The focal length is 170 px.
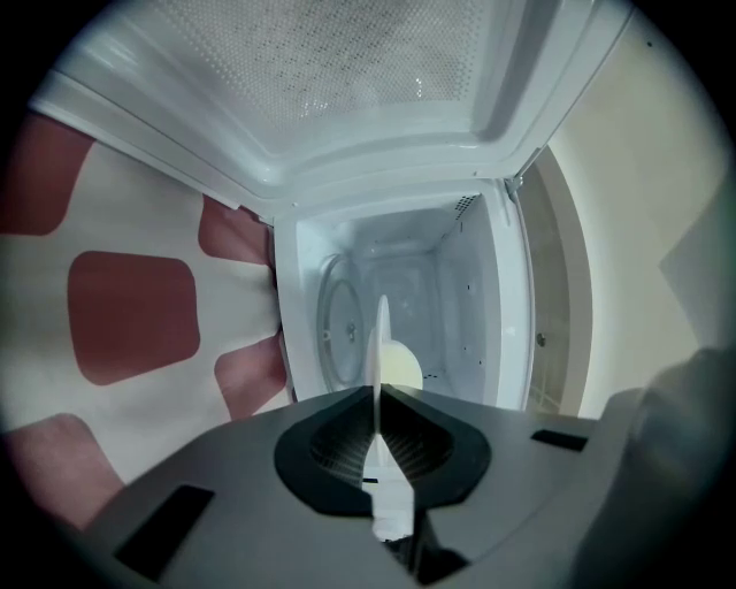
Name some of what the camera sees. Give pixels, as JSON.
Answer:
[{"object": "plate", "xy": [380, 346]}, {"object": "food", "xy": [403, 367]}]

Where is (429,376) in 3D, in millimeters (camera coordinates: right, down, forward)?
(133, 178, 356)

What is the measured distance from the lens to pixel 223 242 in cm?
11.7

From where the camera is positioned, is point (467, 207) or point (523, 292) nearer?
point (523, 292)

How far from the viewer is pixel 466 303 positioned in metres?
0.26

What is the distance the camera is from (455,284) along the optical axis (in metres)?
0.29

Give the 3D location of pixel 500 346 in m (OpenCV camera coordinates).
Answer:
(0.115, 0.044, 0.129)

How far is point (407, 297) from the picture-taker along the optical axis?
1.283 ft

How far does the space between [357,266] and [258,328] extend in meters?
0.25

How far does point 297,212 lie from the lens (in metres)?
0.14

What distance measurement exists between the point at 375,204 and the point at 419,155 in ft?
0.19

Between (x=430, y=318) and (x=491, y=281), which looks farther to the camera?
(x=430, y=318)

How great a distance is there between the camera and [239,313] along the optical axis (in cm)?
13.1

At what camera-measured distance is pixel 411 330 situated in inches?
15.36

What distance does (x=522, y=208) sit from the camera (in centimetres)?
11.5

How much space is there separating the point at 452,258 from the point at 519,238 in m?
0.15

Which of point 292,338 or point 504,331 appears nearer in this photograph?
point 504,331

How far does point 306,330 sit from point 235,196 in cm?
13.0
